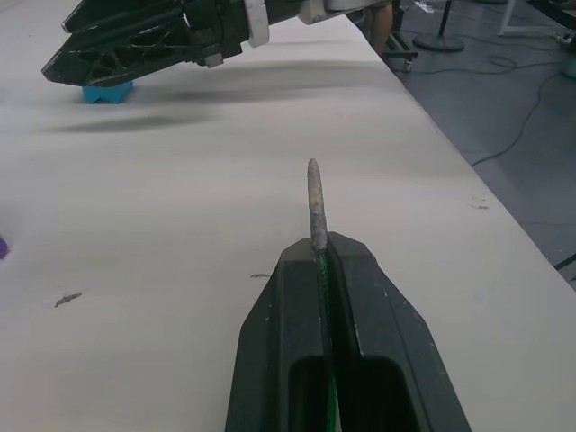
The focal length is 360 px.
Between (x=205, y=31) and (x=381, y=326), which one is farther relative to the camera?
(x=205, y=31)

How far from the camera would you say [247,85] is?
0.242m

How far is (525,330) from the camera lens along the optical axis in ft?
0.340

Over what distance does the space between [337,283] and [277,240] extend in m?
0.059

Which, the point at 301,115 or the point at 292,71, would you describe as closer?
the point at 301,115

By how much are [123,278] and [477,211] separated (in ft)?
0.455

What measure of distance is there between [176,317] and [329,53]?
0.262 m

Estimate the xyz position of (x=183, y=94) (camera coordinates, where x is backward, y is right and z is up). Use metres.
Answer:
(-0.232, -0.068, 0.079)

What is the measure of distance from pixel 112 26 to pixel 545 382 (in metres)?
0.220

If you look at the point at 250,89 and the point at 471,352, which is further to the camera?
the point at 250,89

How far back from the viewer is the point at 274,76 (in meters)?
0.255

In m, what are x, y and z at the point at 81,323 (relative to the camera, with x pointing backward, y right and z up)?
(-0.105, -0.061, -0.033)

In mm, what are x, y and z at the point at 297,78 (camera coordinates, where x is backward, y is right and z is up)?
(-253, 8, 97)

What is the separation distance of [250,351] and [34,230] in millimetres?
119

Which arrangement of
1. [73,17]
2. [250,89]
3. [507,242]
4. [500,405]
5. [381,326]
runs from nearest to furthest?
1. [381,326]
2. [500,405]
3. [507,242]
4. [73,17]
5. [250,89]

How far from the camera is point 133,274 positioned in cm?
11.9

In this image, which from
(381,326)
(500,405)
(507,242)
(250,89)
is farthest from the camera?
(250,89)

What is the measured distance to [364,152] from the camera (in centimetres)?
18.1

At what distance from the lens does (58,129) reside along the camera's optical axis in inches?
7.67

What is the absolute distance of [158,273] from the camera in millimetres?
120

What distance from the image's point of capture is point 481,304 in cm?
11.1

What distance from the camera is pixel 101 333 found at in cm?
10.3
